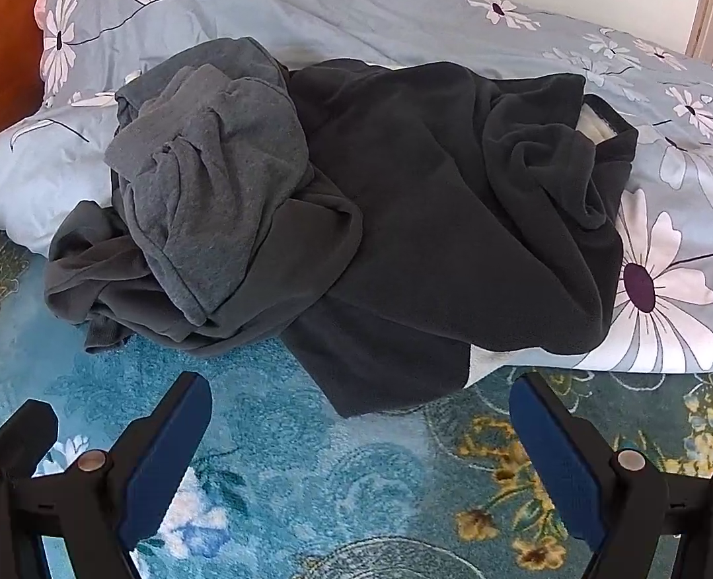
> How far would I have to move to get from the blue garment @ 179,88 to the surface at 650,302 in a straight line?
I can't find the blue garment in this picture.
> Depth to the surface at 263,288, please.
30.5 cm
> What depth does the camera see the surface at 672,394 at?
28.0 cm
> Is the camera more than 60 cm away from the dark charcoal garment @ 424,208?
no
